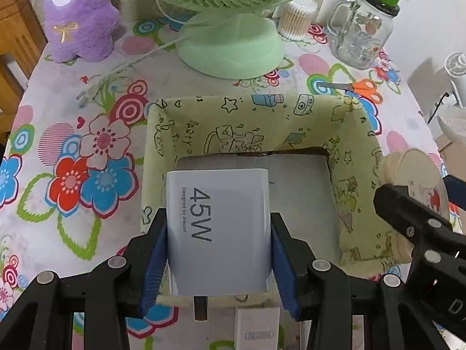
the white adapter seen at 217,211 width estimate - 4.2 cm
